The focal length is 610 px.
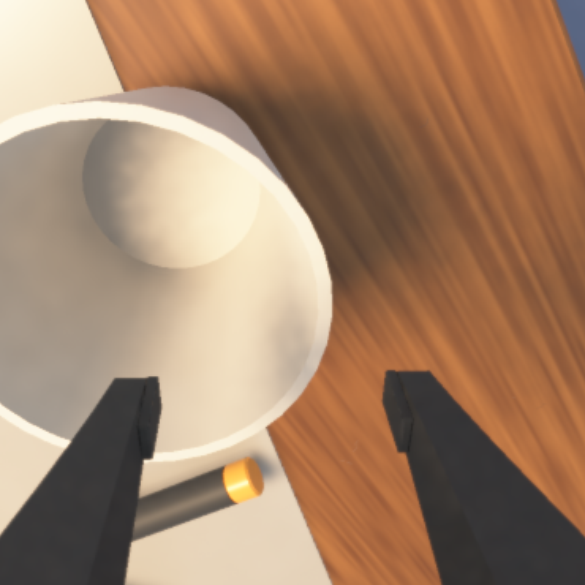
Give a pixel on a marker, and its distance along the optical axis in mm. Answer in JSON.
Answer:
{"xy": [198, 497], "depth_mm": 252}

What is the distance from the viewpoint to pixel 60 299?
17.3 centimetres

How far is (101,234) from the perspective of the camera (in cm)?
20.1

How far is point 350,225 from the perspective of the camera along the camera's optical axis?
210 millimetres

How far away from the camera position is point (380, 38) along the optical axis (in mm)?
180

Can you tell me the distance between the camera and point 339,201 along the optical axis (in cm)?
20.5

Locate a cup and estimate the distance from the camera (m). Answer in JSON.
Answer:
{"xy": [124, 269], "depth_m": 0.200}

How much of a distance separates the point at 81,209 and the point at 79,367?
55 millimetres

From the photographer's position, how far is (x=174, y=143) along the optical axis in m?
0.187

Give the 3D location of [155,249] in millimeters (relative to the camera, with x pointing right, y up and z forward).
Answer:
(-47, 15, 205)

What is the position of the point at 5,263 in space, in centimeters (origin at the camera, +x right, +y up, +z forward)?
(-7.4, 0.8, 15.4)

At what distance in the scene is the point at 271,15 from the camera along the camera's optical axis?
176mm

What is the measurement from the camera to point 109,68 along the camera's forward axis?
17.9 centimetres
